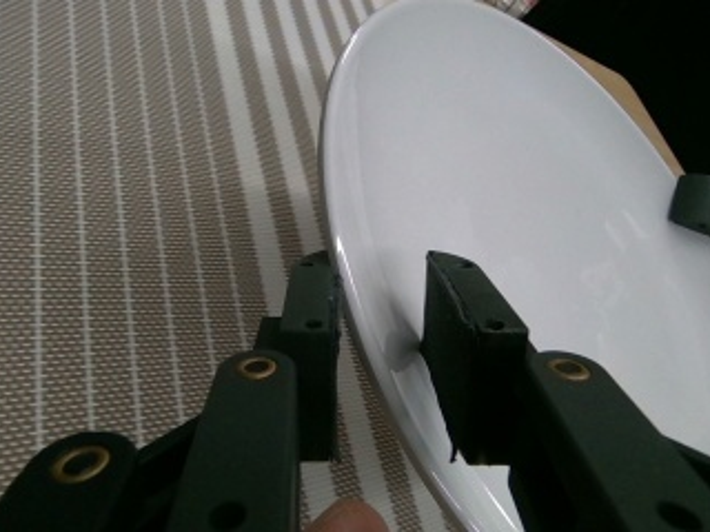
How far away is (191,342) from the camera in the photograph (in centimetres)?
16.1

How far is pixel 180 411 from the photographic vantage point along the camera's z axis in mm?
149

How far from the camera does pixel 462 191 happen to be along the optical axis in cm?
17.0

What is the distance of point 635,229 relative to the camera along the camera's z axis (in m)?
0.211

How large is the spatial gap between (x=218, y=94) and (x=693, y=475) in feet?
0.724

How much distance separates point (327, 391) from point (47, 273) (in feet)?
0.374

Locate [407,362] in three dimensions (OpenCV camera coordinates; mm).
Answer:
(10, 19, 95)

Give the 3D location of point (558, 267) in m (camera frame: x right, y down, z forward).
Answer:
(0.078, 0.000, 0.188)

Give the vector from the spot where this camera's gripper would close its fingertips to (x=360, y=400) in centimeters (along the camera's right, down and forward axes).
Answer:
(-0.4, 4.5, 7.6)

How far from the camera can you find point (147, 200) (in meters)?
0.175

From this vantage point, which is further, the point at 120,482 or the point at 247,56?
the point at 247,56

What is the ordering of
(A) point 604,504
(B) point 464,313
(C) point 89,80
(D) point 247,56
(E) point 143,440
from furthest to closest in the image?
(D) point 247,56 > (C) point 89,80 > (E) point 143,440 > (B) point 464,313 > (A) point 604,504

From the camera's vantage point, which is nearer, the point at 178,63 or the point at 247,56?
the point at 178,63

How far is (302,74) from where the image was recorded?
0.264m

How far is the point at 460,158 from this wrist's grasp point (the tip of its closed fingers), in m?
0.082

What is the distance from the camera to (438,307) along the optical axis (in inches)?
3.55

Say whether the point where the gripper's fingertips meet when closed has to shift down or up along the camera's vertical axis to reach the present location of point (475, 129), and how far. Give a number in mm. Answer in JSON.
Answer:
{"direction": "up", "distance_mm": 59}

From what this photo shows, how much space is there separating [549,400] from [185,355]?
0.408ft

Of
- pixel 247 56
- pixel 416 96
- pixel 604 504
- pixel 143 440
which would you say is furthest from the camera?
pixel 247 56

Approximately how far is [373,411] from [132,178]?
5.05 inches

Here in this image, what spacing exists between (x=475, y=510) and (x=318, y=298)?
48mm

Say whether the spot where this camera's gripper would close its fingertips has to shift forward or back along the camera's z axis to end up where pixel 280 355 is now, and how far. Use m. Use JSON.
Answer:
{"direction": "back", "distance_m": 0.043}

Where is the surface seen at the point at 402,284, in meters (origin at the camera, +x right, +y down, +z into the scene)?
(0.011, 0.004, 0.111)

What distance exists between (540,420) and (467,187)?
118mm

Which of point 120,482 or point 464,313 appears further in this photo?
point 464,313

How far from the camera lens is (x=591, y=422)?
0.196ft

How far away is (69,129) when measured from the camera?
0.170 m
